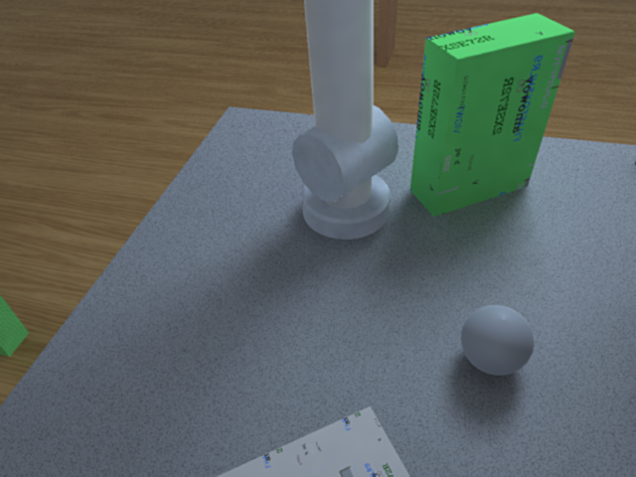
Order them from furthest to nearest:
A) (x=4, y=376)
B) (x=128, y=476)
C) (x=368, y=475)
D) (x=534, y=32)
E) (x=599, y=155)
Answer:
1. (x=4, y=376)
2. (x=599, y=155)
3. (x=534, y=32)
4. (x=128, y=476)
5. (x=368, y=475)

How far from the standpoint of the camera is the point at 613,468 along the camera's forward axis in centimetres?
42.4

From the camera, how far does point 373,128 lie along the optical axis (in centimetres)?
58.3

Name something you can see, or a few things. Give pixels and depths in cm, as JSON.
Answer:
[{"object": "ball", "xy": [497, 340], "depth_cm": 45.2}, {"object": "box", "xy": [485, 109], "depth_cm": 57.5}]

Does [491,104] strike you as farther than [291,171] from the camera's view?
No

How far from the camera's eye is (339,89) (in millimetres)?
523

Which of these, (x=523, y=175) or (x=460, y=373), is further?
(x=523, y=175)

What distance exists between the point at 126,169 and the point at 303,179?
1704 millimetres

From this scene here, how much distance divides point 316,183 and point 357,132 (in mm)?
84

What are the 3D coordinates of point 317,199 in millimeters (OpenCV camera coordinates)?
(-1, -51, 648)

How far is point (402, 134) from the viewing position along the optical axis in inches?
31.96

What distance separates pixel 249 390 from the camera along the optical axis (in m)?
0.49

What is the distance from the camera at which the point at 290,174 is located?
0.75m

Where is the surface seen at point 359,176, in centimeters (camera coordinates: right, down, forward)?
(4.8, -7.2, 58.0)

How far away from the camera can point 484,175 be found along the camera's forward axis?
25.54 inches

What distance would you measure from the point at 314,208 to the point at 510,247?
0.814 ft

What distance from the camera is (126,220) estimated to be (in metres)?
1.88

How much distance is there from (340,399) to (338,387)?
0.01 m
